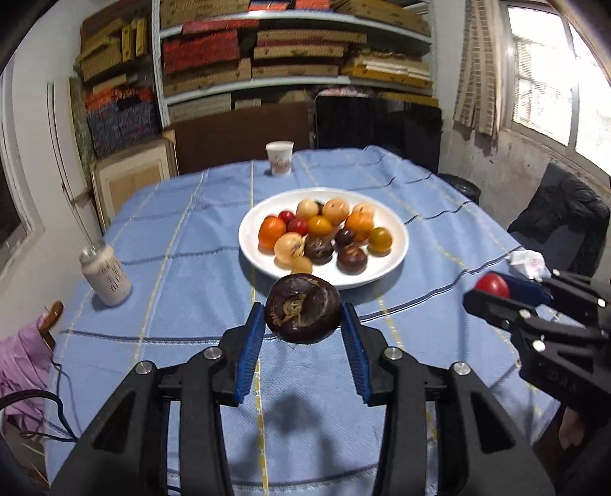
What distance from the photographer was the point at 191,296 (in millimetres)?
293

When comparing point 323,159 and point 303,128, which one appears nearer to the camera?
point 323,159

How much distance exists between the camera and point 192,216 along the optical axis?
1.503ft

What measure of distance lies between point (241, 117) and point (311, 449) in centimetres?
145.1

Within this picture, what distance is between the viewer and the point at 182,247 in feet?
1.238

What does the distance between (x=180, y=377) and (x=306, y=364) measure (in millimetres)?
172

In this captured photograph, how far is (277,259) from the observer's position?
33.1cm

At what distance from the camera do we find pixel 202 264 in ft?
1.119

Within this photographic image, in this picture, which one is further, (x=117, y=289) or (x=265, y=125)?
(x=265, y=125)

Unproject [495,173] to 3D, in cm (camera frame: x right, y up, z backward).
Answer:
(129.1, 52.0, -110.4)

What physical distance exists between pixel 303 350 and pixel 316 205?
22.8 centimetres

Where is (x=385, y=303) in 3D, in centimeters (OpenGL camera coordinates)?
(10.4, -6.4, -27.4)

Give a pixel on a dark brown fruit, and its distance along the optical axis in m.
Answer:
[303,315], 0.109 m

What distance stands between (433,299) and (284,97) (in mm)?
1445

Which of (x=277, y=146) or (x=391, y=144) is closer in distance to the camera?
(x=277, y=146)

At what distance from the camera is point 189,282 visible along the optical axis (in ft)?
1.024

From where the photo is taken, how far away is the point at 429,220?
16.22 inches

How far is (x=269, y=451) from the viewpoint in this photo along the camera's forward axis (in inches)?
5.78
